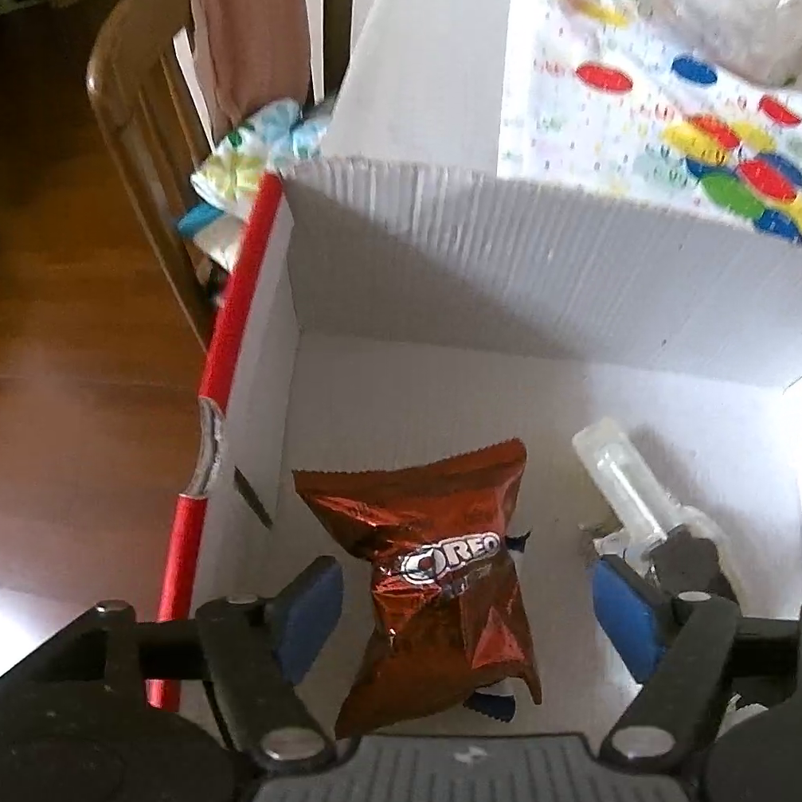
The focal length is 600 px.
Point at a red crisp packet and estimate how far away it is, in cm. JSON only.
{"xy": [451, 626], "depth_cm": 17.6}
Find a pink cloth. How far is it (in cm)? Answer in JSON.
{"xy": [252, 54], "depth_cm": 53.5}
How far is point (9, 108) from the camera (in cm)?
128.1
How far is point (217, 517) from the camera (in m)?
0.156
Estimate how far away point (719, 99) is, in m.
0.430
